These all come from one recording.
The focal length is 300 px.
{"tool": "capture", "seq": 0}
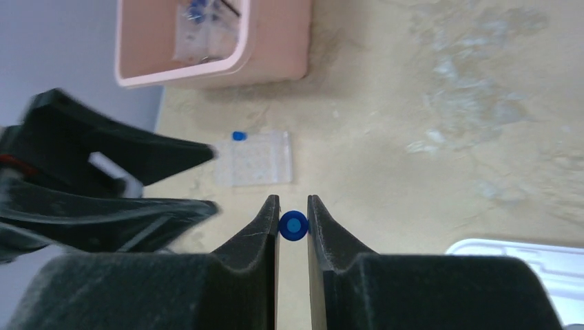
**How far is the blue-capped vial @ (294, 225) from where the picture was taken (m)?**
Roughly 0.127 metres.

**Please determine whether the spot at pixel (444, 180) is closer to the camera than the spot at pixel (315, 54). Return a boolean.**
True

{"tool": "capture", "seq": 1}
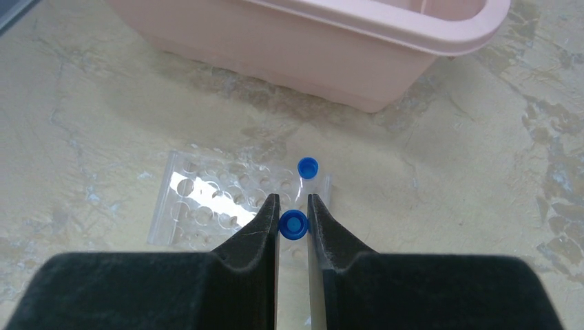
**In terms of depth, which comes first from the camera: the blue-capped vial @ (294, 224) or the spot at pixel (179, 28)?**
The blue-capped vial @ (294, 224) is nearer.

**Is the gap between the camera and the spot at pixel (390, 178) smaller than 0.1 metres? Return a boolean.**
False

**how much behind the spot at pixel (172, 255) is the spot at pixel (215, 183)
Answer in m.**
Around 0.234 metres, I think.

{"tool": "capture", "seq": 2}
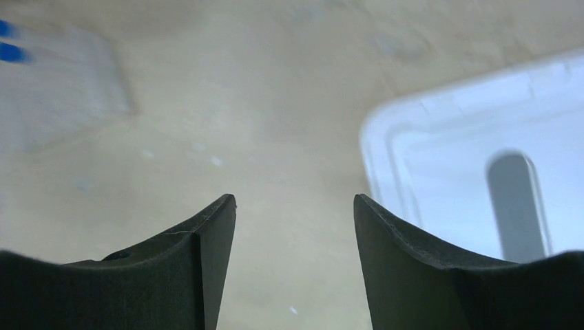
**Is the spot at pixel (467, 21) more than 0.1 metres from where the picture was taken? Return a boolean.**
True

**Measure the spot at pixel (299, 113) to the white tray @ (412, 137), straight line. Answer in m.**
Around 0.100 metres, point to point.

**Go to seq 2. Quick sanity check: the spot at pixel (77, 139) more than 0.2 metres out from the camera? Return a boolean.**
True

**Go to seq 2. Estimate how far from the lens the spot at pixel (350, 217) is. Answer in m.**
Looks like 0.276 metres.

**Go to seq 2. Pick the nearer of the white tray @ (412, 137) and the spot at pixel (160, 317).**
It's the spot at pixel (160, 317).

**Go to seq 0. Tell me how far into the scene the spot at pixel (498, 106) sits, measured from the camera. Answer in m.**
Close to 0.292 metres.

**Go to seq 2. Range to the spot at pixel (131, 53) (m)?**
I'd estimate 0.285 metres.

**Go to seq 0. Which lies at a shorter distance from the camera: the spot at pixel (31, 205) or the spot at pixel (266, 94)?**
The spot at pixel (31, 205), it seems.

